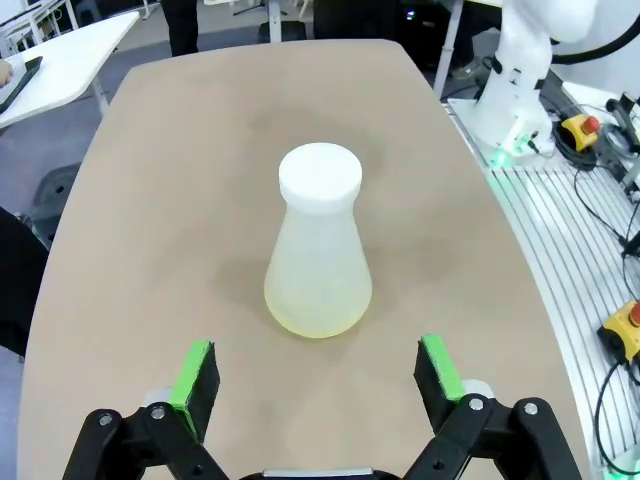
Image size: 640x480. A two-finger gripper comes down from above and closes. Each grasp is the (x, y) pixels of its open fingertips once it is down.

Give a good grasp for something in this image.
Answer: [[266, 215], [372, 216]]

